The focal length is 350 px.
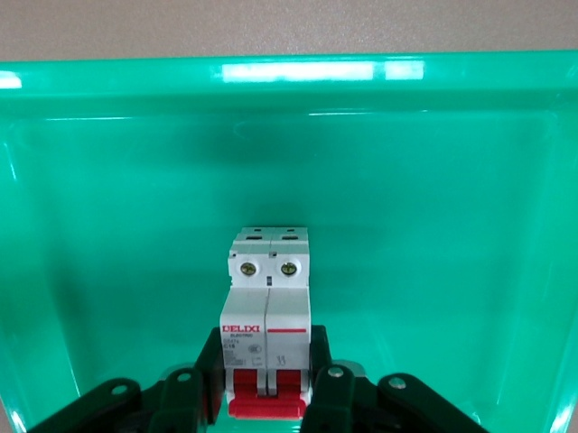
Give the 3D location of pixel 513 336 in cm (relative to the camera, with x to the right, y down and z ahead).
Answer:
(14.0, 7.5, 21.9)

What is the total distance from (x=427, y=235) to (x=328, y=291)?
0.066 metres

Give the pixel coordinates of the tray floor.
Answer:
(433,226)

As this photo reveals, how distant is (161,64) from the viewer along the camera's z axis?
0.145 meters

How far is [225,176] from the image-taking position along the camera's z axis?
186mm

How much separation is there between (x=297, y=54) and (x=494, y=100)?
0.308 feet

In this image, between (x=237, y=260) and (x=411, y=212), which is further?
(x=411, y=212)

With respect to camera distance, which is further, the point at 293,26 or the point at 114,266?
the point at 114,266

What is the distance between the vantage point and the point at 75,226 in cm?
19.6

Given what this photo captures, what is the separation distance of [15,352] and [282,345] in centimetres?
17.1

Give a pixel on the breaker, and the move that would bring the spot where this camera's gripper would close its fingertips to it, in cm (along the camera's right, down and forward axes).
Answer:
(268, 299), offset (0.1, -2.5, -1.5)

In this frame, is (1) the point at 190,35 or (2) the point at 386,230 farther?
(2) the point at 386,230

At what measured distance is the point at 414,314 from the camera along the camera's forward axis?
8.44 inches

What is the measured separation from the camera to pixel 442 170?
184mm

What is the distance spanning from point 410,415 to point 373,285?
11.5 cm

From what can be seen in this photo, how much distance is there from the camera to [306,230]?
0.189 m

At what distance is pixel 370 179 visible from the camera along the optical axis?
186 mm

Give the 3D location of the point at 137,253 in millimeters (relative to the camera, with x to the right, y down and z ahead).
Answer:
(-88, 20, 201)

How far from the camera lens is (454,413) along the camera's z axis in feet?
0.308
